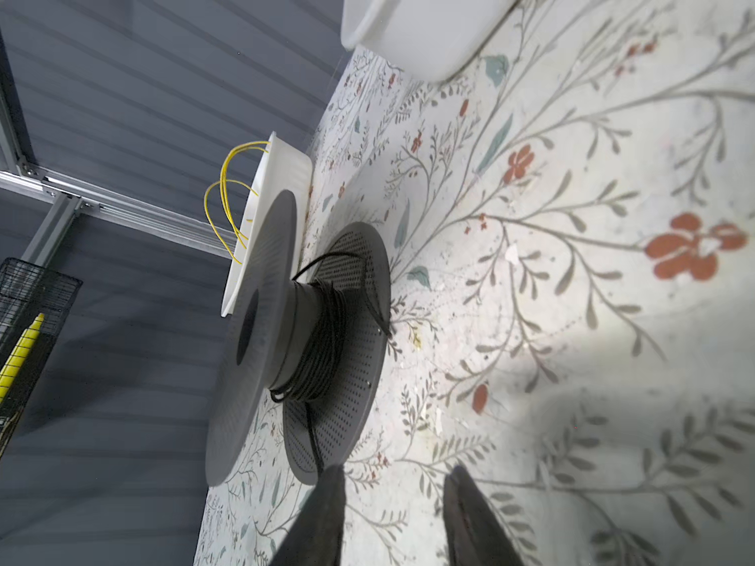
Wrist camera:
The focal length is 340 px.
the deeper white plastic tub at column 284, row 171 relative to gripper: Left 144 millimetres; up 19 millimetres; forward 413 millimetres.
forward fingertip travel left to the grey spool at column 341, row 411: 108 millimetres.
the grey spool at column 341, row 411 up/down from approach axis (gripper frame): Down 82 millimetres.
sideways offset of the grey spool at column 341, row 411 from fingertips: Left 35 millimetres.
